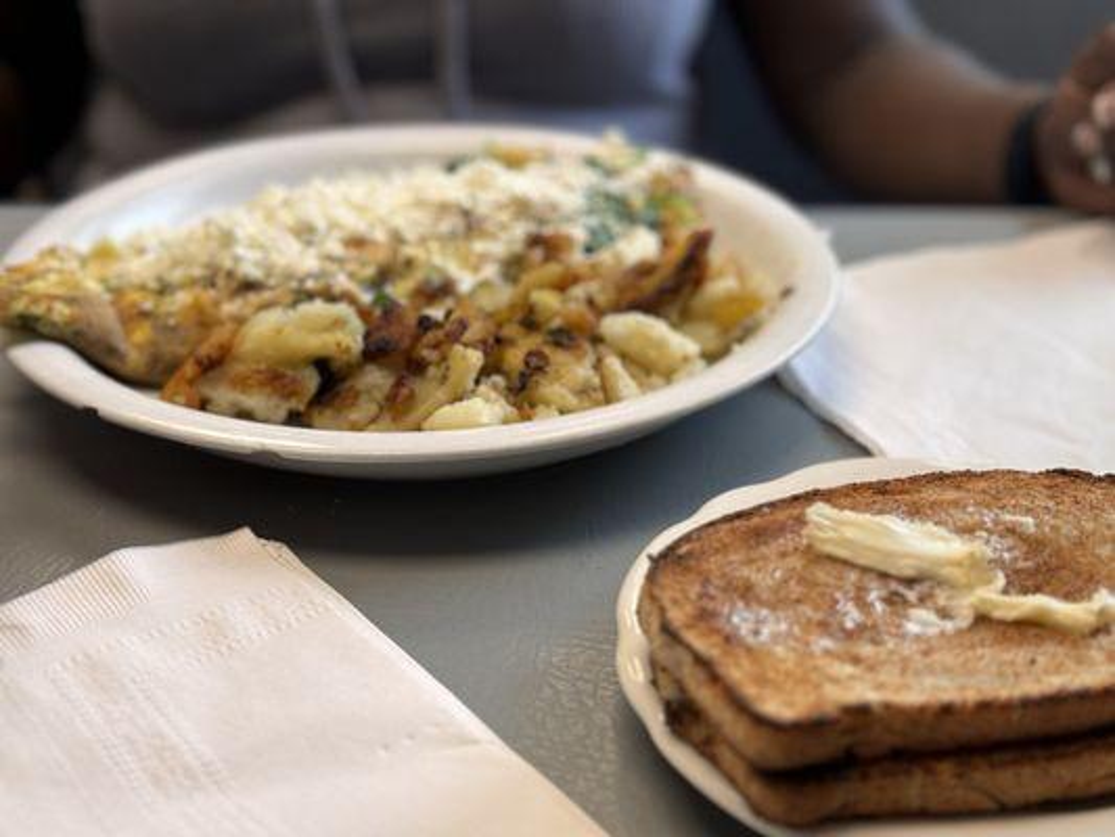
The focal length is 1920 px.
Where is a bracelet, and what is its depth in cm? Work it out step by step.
Pixel: (1026, 162)
Endpoints: (1026, 204), (1028, 107)
Size in the image = √((1028 − 1026)² + (204 − 107)²) = 97 px
Actual size ≈ 4.1 cm
Depth = focal length × actual size ÷ size in the image = 1920 × 4.1 ÷ 97 = 81.2 cm
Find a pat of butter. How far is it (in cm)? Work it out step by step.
Pixel: (944, 566)
Endpoints: (806, 515), (1113, 622)
Size in the image = √((1113 − 806)² + (622 − 515)²) = 325 px
Actual size ≈ 7.7 cm
Depth = focal length × actual size ÷ size in the image = 1920 × 7.7 ÷ 325 = 45.5 cm
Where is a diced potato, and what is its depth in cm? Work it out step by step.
Pixel: (302, 335)
Endpoints: (235, 342), (362, 331)
Size in the image = √((362 − 235)² + (342 − 331)²) = 127 px
Actual size ≈ 3.7 cm
Depth = focal length × actual size ÷ size in the image = 1920 × 3.7 ÷ 127 = 55.9 cm
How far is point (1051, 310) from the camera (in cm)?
67.4
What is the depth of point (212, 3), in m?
0.79
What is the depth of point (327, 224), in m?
0.62
